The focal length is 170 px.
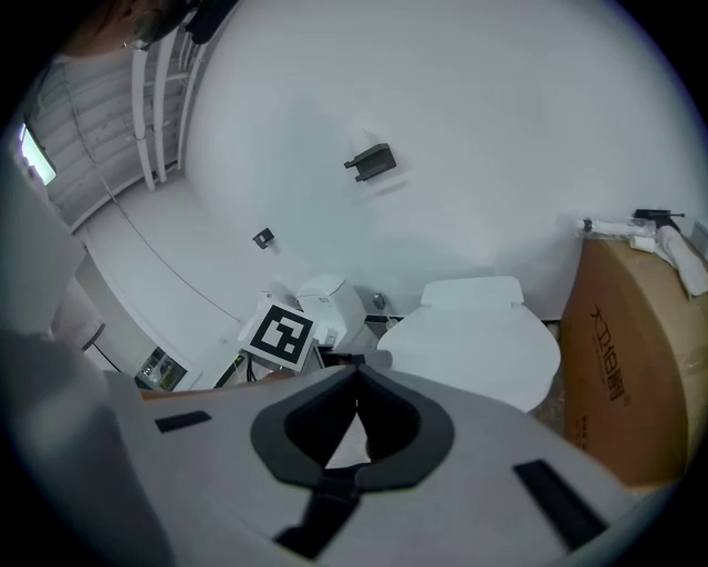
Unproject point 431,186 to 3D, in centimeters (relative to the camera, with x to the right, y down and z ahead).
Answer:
(29.5, -40.3, 58.7)

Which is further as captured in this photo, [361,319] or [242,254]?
[242,254]

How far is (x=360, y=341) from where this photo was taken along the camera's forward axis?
3.739 ft

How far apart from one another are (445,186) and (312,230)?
825 mm

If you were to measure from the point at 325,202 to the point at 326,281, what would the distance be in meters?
0.46

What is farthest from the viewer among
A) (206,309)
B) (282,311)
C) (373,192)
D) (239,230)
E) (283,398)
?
(206,309)

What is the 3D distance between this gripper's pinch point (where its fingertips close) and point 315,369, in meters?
0.07

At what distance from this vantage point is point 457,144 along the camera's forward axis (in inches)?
17.18

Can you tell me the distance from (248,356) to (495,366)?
587mm

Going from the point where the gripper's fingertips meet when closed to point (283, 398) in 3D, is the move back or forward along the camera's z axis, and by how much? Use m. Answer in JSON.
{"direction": "back", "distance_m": 0.041}

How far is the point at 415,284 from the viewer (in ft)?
3.17

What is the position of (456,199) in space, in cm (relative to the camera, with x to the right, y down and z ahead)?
(39.1, -34.7, 57.3)

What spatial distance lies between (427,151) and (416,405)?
75.0 cm

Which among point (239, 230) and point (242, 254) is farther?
point (242, 254)

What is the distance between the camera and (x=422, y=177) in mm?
581

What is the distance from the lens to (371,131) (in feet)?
1.73

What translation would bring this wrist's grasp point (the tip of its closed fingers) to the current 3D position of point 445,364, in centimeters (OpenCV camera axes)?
(28.0, 19.7, 36.1)

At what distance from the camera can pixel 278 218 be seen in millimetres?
1132

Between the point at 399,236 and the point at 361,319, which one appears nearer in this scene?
the point at 399,236

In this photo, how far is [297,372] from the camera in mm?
149

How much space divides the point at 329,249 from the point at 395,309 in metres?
0.64

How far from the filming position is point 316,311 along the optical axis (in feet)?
3.49

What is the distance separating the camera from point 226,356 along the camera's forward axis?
180.0cm

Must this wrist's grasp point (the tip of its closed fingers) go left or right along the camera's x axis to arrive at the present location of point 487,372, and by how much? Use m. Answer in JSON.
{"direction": "right", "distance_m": 0.378}

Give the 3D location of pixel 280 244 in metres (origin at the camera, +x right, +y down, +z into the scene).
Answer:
(-0.679, -0.361, 1.337)

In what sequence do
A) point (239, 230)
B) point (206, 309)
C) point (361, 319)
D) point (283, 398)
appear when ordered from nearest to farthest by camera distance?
point (283, 398) < point (361, 319) < point (239, 230) < point (206, 309)

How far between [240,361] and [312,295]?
1.86m
